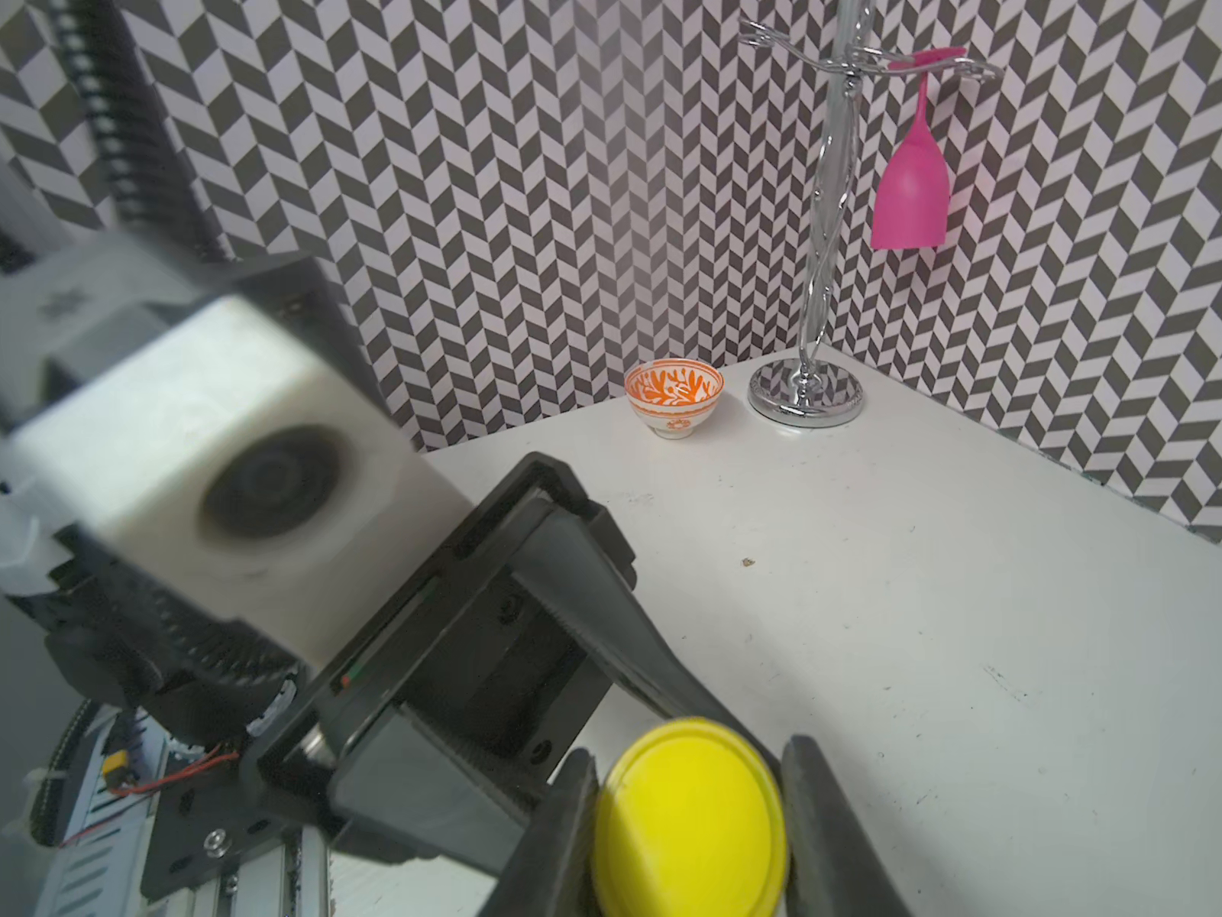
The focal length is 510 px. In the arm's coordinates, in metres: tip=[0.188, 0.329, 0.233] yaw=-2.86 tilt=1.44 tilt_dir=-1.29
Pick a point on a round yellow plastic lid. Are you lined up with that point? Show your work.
Round yellow plastic lid: pixel (686, 818)
Where the gripper would land if lowered straight down: (667, 771)
Offset right in the picture ≈ 0.004 m
Offset up in the picture ≈ -0.009 m
Picture right, in the arm's axes = (cos(yaw), sin(yaw)) = (cos(-2.86), sin(-2.86)) = (-0.961, -0.278)
Picture up, in the arm's axes = (-sin(yaw), cos(yaw)) = (0.278, -0.961)
Move = offset right × picture right + offset up × picture up = 0.004 × (-0.961, -0.278) + (-0.009) × (0.278, -0.961) = (-0.006, 0.008) m
Goal = tip + move = (0.188, 0.329) + (-0.006, 0.008) = (0.182, 0.337) m
Distance to move = √((-0.006)² + 0.008²) = 0.010 m
Lined up (within 0.02 m)? 0.010 < 0.02, so yes
